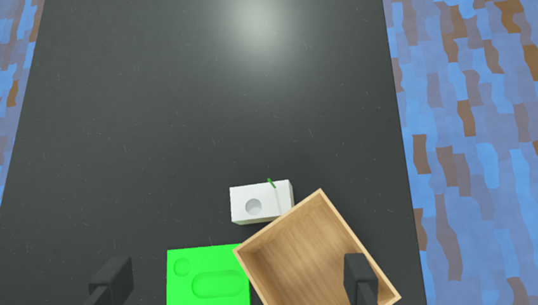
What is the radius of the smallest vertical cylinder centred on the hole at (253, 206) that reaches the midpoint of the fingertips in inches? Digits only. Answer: 5
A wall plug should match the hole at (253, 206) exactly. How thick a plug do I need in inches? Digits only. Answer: 1
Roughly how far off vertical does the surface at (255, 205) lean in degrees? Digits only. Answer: 90
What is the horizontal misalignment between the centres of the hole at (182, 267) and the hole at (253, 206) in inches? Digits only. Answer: 6
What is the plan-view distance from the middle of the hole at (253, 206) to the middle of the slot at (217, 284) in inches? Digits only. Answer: 5
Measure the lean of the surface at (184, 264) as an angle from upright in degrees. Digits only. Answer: 90
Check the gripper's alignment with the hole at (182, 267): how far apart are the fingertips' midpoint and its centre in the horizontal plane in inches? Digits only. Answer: 8
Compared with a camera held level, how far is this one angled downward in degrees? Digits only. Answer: 70
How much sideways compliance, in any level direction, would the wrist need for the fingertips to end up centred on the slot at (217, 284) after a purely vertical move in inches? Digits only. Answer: 6
